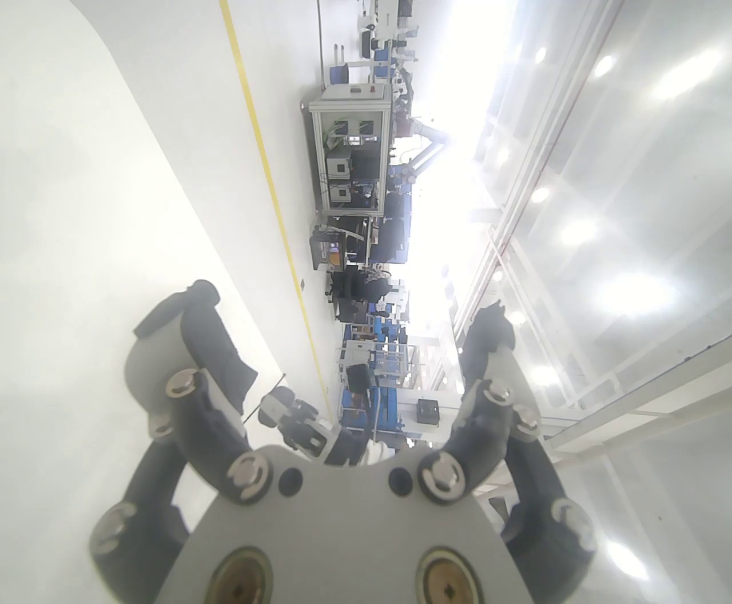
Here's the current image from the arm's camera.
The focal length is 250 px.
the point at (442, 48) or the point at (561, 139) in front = point at (561, 139)
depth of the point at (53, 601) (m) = 0.23
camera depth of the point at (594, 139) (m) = 3.80
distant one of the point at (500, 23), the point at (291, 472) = point at (500, 23)
